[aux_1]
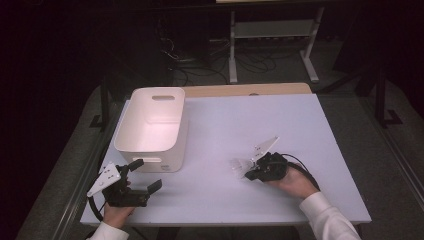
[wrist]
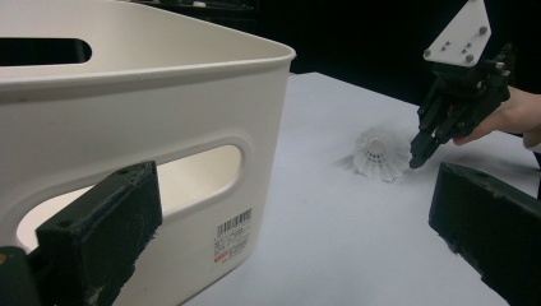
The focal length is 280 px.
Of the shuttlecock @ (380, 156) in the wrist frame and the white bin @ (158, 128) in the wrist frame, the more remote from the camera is the shuttlecock.
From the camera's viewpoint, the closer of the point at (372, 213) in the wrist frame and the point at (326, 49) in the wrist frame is the point at (372, 213) in the wrist frame.
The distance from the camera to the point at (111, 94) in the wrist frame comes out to 0.095 m.
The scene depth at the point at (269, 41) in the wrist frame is 0.176 m.
